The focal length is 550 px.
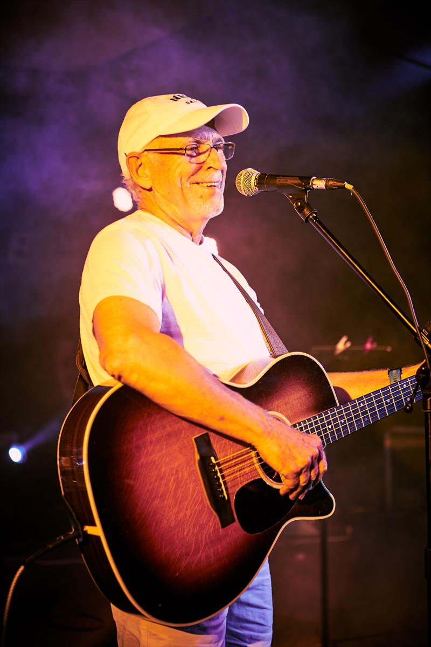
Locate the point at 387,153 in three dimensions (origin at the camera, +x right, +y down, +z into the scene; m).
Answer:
(2.05, -2.02, 6.55)

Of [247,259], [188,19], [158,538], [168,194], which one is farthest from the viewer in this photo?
[247,259]

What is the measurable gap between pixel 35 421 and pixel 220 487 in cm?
436

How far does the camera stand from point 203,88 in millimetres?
5711

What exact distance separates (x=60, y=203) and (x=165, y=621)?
4.82 m

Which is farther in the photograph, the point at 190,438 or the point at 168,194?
the point at 168,194

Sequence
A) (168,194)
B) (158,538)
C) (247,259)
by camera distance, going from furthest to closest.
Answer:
(247,259) → (168,194) → (158,538)

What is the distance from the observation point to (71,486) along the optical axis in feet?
5.29

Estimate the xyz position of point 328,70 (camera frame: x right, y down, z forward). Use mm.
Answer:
(1236, -2751, 5996)

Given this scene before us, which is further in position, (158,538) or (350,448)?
(350,448)

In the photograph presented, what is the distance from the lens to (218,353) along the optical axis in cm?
200

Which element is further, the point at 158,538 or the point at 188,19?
the point at 188,19

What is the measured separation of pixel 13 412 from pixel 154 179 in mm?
4106

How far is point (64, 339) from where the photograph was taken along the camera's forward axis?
5809 millimetres

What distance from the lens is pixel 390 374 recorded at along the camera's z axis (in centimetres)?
230

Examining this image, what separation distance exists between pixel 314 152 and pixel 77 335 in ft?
11.1

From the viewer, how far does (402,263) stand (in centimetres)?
670

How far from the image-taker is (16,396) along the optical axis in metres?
5.66

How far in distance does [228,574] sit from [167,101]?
1.77 meters

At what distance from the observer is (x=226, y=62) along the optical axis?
5.69m

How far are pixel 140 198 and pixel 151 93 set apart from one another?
3.73 metres

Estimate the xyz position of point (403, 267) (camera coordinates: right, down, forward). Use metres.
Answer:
(2.28, -0.68, 6.70)

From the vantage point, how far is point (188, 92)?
5.67 m
